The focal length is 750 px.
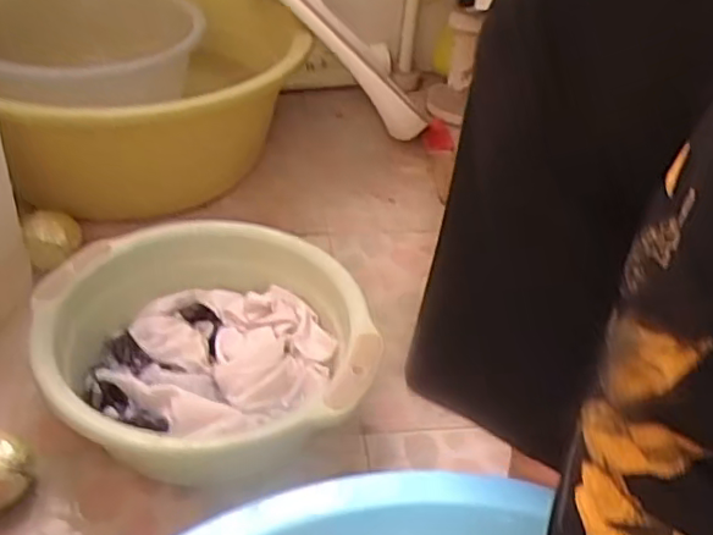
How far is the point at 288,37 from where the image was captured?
3.033 ft

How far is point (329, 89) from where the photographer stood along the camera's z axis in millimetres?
1193

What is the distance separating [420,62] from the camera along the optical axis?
1.233m

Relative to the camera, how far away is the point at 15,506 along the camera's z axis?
0.572m

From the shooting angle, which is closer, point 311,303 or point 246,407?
point 246,407

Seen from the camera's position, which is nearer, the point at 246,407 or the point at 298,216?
the point at 246,407

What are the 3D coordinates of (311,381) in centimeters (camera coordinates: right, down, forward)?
(-3.9, 9.9, 65.0)

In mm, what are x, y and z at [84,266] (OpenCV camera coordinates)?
(-243, -1, 669)

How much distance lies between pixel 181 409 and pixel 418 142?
22.75 inches

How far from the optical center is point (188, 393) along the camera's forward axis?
621 millimetres

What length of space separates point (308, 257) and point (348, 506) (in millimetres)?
331

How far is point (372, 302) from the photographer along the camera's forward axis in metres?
0.786

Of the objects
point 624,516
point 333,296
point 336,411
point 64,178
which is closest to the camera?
point 624,516

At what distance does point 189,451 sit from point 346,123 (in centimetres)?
69.2

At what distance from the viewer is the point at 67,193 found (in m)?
0.781

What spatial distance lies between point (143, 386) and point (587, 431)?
446mm

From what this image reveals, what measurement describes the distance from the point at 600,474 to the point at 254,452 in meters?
0.332

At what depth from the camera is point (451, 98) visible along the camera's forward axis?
1151 millimetres

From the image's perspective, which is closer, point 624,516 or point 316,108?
point 624,516

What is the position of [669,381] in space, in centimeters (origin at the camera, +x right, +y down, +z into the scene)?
(9.6, 3.5, 23.1)

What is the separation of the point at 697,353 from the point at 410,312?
572 millimetres

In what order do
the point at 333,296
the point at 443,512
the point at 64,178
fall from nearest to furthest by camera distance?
the point at 443,512, the point at 333,296, the point at 64,178

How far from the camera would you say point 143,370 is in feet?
2.139
